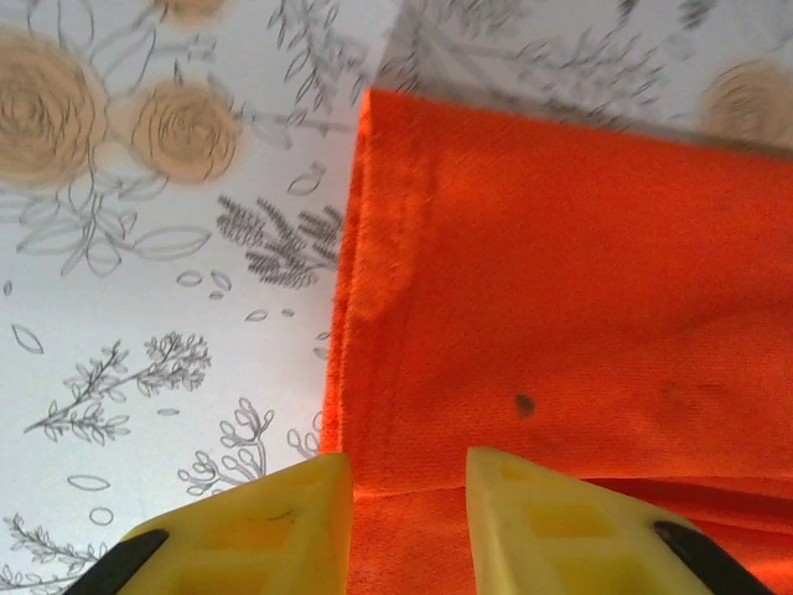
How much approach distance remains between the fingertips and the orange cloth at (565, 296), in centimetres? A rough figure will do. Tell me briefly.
Approx. 5 cm.
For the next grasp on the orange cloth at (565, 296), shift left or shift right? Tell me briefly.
Looks like right.
